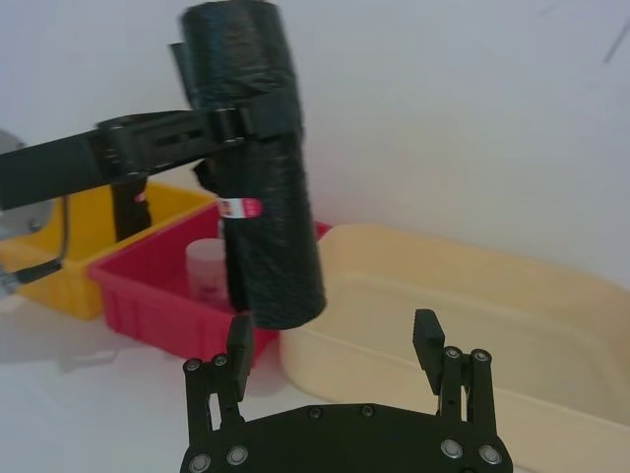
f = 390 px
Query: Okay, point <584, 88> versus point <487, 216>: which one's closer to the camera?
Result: Point <584, 88>.
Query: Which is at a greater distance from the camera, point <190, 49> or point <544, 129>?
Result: Point <544, 129>.
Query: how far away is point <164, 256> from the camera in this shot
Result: Around 46.3 centimeters.
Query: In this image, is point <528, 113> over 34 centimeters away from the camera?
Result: Yes.
